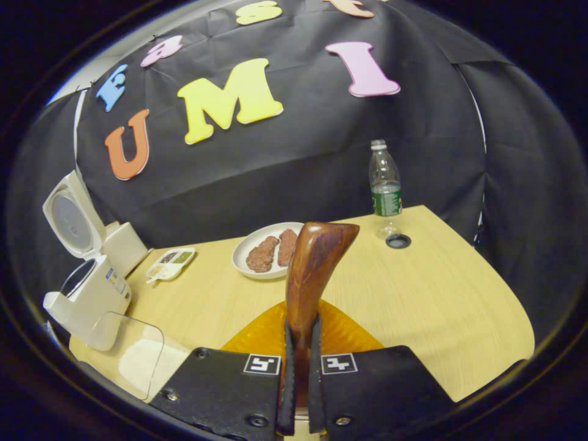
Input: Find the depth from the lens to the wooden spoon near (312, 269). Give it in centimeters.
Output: Roughly 8.3 centimeters.
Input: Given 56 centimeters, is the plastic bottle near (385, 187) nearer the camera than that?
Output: yes
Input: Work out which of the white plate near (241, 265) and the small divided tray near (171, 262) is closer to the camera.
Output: Looks like the white plate.
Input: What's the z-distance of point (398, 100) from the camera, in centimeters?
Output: Close to 46.1 centimeters.
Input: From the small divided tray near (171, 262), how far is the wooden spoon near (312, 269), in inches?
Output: The distance is about 23.2 inches.
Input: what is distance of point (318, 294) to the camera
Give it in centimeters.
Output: The depth is 8.7 centimeters.
